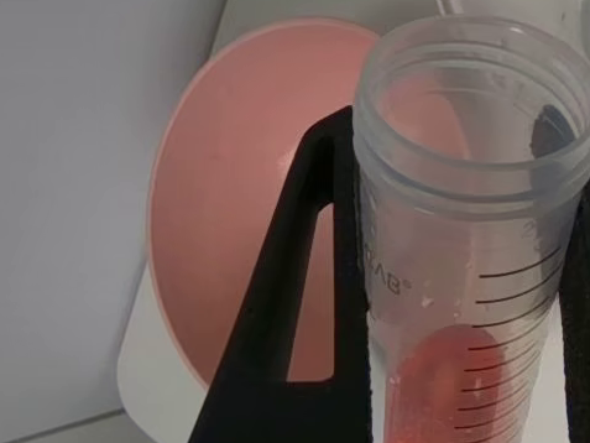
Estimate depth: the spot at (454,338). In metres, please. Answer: It's about 0.114 metres away.
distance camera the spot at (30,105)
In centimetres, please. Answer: 35.1 centimetres.
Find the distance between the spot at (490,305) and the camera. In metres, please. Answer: About 0.109 metres.
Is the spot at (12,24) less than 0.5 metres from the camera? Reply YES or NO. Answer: YES
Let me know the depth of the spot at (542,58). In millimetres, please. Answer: Close to 110 millimetres.
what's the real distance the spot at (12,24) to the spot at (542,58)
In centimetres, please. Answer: About 26.9 centimetres, straight-line.
